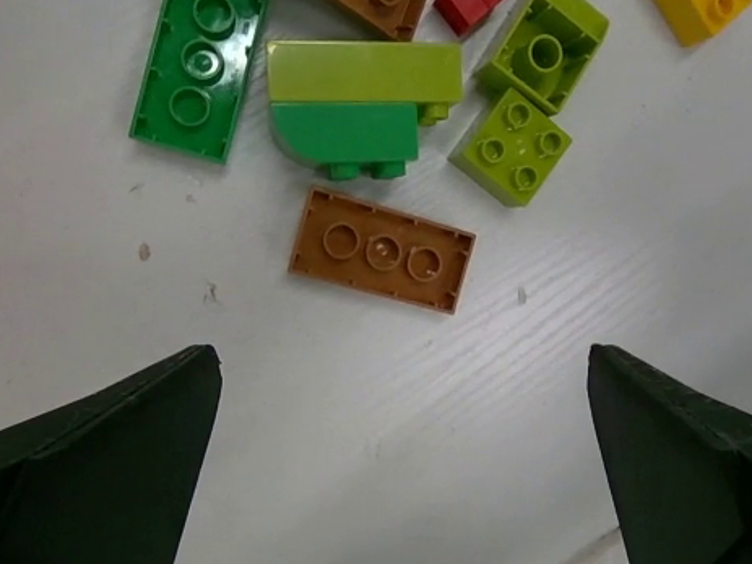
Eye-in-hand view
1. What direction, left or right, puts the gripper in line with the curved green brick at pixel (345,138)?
left
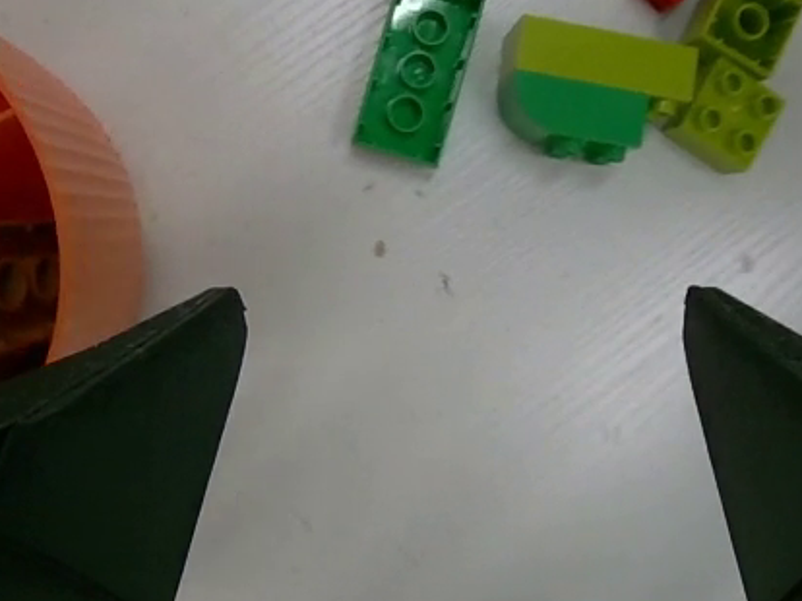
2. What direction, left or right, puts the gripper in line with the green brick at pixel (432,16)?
left
